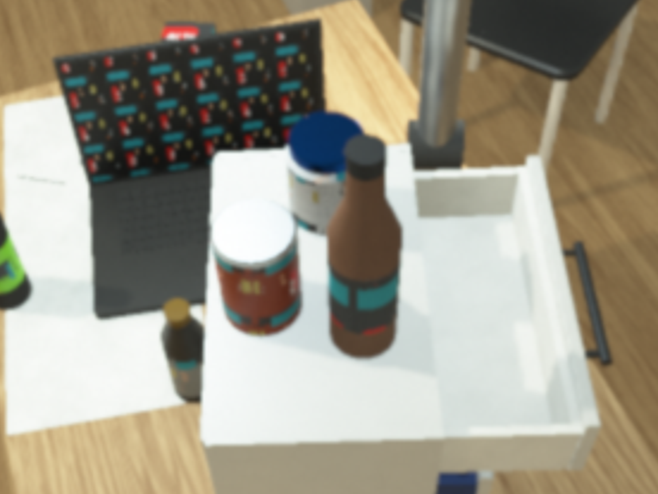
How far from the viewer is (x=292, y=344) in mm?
877

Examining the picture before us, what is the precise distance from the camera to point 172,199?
1360 millimetres

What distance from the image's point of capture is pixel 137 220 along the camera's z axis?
52.61 inches

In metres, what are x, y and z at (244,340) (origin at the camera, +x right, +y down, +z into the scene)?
(-0.076, 0.084, 0.881)

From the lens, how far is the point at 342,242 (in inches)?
29.78

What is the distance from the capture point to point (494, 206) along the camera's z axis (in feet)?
3.523

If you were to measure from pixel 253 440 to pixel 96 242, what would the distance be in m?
0.582

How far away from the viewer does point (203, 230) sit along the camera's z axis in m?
1.325

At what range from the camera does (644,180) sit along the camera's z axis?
8.336 feet

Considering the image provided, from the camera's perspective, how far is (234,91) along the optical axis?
1314 mm

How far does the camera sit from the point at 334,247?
0.764 m

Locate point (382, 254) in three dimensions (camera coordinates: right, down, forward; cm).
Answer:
(4.0, 0.6, 75.8)

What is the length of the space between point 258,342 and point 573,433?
0.281 m

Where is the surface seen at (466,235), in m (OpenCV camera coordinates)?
(0.146, -0.012, 1.070)
